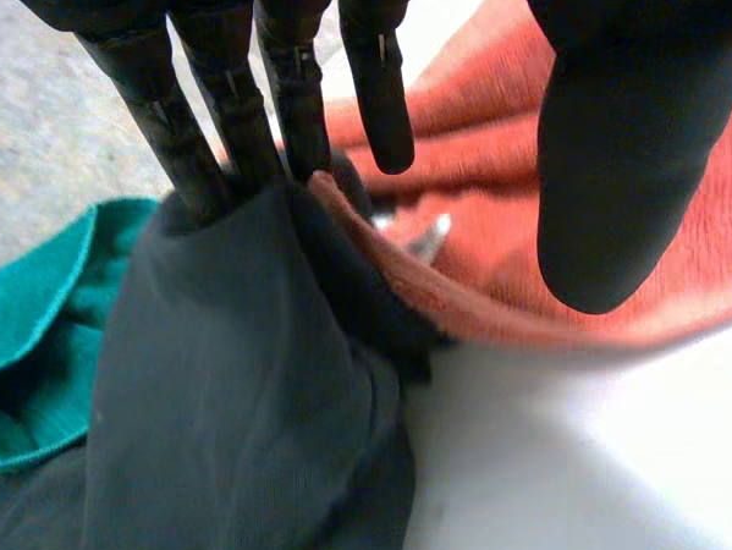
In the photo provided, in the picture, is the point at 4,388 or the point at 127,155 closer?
the point at 4,388

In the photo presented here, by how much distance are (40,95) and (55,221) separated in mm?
144

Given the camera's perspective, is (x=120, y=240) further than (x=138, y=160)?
No

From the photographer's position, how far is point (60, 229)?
587 mm

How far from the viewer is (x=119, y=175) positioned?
0.61 meters

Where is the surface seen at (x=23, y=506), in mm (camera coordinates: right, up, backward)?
(-159, -108, -223)

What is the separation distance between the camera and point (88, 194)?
596 mm

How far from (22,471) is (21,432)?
44mm

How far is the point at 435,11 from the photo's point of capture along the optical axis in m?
0.54

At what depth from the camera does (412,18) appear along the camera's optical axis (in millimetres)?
582

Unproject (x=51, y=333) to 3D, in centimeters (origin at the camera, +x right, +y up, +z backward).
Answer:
(-21.0, -3.9, -32.1)

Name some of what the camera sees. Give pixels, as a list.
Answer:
- dark navy garment [224,383]

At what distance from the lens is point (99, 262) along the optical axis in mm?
360

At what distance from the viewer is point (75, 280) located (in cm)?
32.9

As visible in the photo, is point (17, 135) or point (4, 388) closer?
point (4, 388)

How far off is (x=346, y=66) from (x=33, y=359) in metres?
0.50

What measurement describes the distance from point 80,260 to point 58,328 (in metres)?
0.05

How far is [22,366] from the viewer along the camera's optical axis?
31.5 cm
